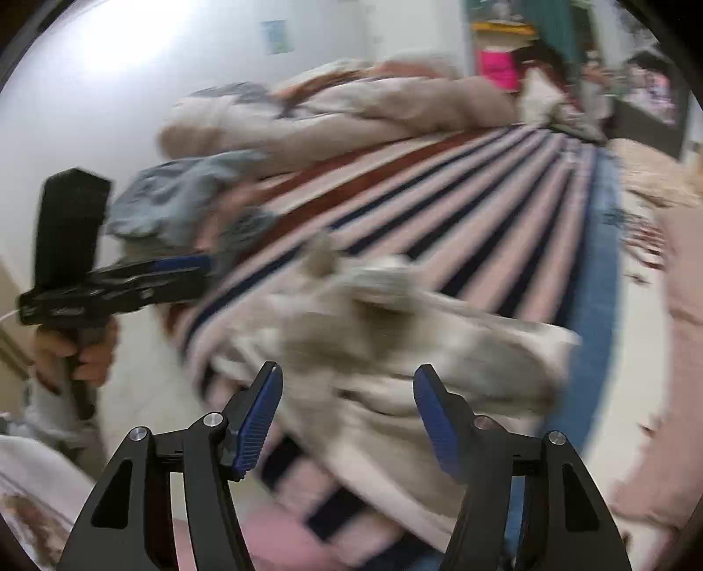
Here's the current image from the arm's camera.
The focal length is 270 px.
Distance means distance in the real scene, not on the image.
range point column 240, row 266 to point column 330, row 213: 7.0 inches
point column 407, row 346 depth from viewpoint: 7.6 inches
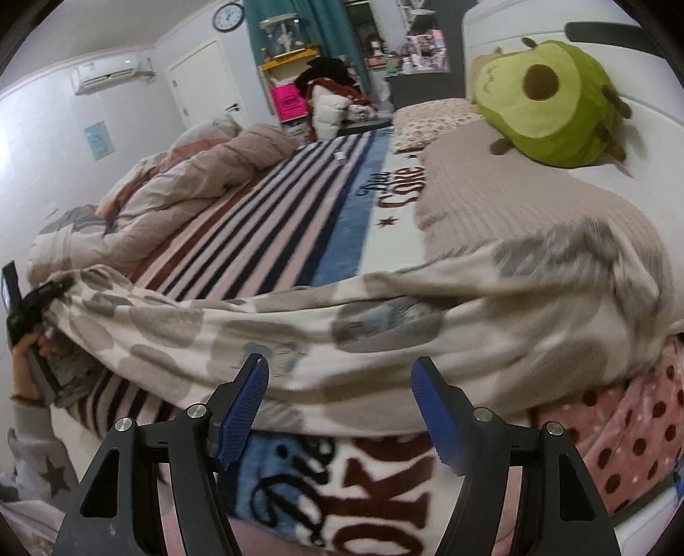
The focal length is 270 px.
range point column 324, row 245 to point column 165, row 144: 124.7 inches
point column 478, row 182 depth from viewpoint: 14.7 inches
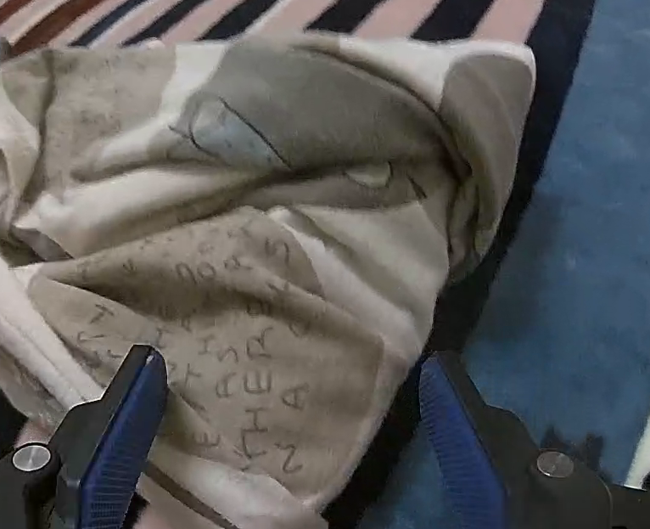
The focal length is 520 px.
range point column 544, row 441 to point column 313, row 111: 4.9 inches
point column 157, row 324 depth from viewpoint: 5.1 inches
